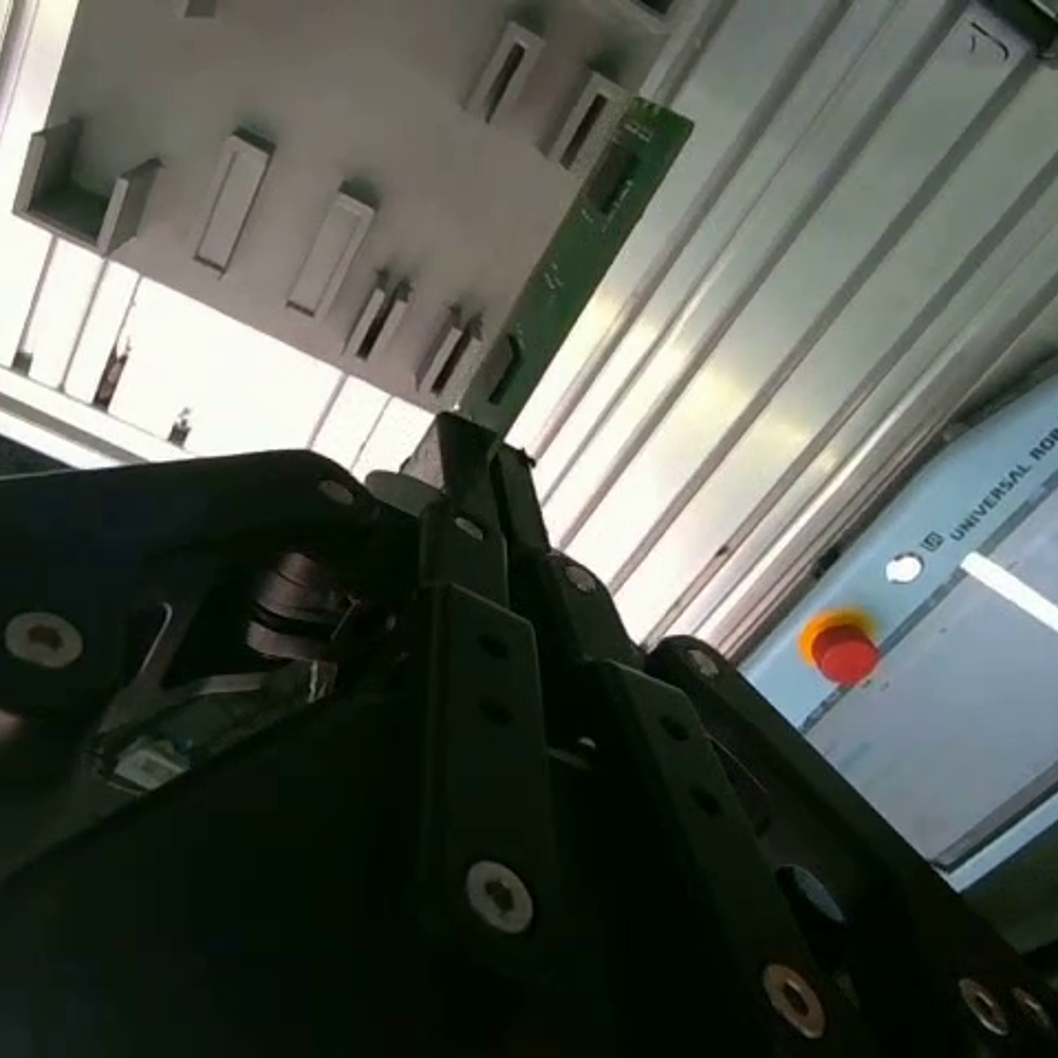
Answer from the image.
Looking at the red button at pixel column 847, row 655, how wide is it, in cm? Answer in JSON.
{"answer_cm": 3.2}
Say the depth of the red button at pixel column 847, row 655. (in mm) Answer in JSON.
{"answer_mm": 426}
